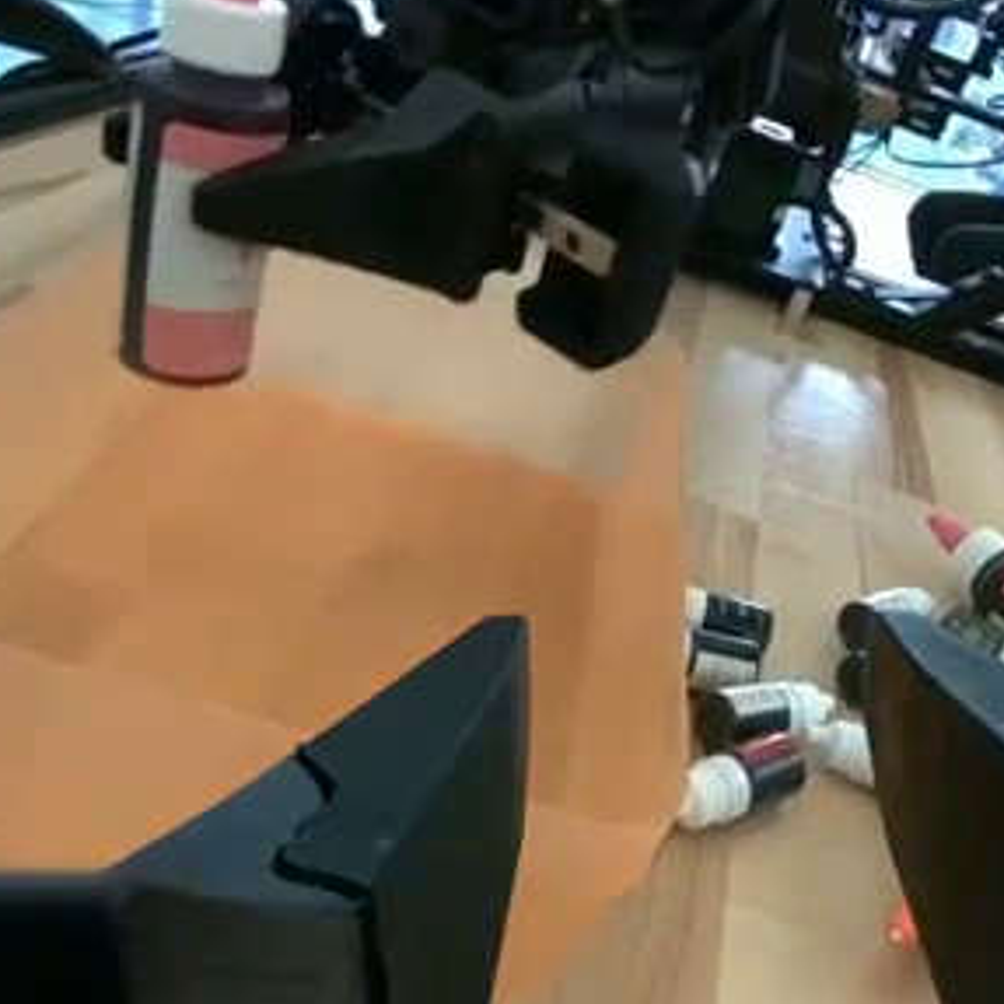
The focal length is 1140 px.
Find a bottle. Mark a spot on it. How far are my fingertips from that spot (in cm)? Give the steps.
Where the fingertips would meet: pixel (707, 672), depth ~ 11.0 cm
Bottle: pixel (211, 117), depth ~ 25.9 cm
Forward = object depth - fingertip depth = 25.9 - 11.0 = 14.9 cm
Right of the fingertips ~ -10.0 cm
Down from the fingertips ~ -10.1 cm
Straight-line distance = sqrt(forward**2 + right**2 + down**2) = sqrt(14.9**2 + (-10.0)**2 + (-10.1)**2) = 20.6 cm
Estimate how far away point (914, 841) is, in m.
0.092
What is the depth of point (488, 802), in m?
0.084
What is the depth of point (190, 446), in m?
0.384
